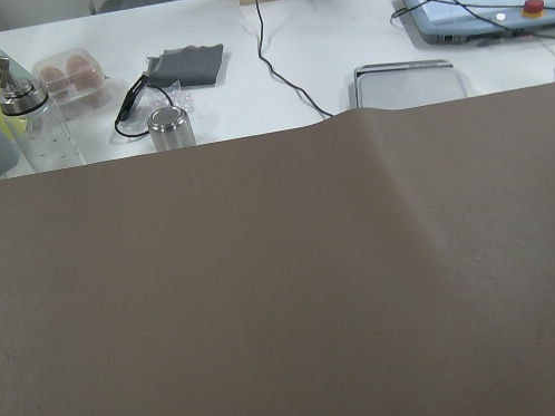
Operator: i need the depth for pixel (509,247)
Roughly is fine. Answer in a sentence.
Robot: The distance between the lens and pixel (509,247) is 411 mm.
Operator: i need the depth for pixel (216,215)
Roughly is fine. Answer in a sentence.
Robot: The distance between the lens and pixel (216,215) is 479 mm.
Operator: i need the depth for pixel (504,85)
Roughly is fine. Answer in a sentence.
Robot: The distance between the lens and pixel (504,85) is 737 mm.
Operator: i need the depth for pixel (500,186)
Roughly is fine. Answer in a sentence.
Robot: The distance between the lens and pixel (500,186) is 457 mm.
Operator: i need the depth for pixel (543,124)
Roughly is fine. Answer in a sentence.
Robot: The distance between the lens and pixel (543,124) is 509 mm.
